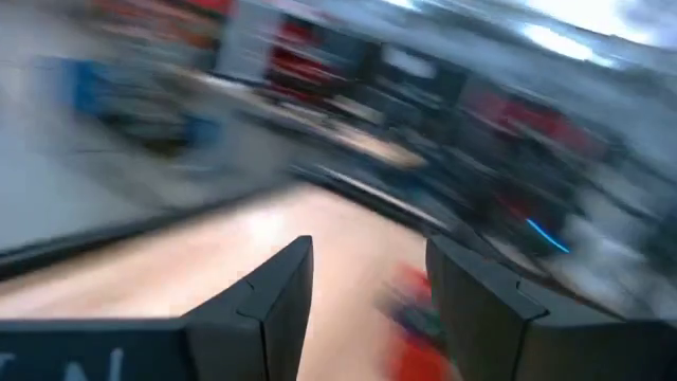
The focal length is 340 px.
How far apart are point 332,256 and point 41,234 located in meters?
1.658

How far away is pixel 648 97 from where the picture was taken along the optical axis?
9.309 feet

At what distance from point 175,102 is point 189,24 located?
2.055 ft

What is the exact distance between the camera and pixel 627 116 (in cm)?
285.6

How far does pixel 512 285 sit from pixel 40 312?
333 millimetres

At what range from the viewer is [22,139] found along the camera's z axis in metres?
2.116

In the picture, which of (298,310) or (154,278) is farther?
(154,278)

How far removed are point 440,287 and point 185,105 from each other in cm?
287.2

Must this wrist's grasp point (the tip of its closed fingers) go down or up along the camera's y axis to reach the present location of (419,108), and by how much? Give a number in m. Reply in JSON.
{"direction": "up", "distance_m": 0.778}

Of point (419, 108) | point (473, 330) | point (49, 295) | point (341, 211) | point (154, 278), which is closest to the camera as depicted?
point (473, 330)

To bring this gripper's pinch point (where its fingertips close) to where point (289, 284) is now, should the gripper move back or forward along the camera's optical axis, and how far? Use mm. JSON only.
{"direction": "back", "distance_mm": 36}

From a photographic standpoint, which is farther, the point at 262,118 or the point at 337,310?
the point at 262,118

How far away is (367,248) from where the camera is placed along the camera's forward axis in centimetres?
56.1

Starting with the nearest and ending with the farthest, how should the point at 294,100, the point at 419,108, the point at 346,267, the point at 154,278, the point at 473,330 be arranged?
the point at 473,330, the point at 154,278, the point at 346,267, the point at 294,100, the point at 419,108

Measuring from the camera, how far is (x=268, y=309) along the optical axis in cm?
6.2

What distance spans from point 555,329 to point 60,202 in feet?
7.359

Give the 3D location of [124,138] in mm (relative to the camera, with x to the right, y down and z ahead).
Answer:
(-1628, -415, 2548)

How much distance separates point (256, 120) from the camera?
2.670m

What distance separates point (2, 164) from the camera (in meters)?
1.853

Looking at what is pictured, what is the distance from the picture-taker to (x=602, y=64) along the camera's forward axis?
2949 millimetres

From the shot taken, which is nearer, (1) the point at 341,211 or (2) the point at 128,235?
(2) the point at 128,235

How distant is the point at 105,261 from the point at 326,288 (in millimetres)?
234

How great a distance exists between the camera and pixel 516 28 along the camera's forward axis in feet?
9.982

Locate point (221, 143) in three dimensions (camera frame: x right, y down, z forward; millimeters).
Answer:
(-919, -384, 2627)

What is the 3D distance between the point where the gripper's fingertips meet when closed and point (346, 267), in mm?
384

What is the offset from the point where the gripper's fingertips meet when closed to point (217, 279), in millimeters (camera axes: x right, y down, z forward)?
(-142, 73, 255)

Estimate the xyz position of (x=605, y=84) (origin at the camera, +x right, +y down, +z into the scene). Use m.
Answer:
(2.288, -0.946, 2.933)
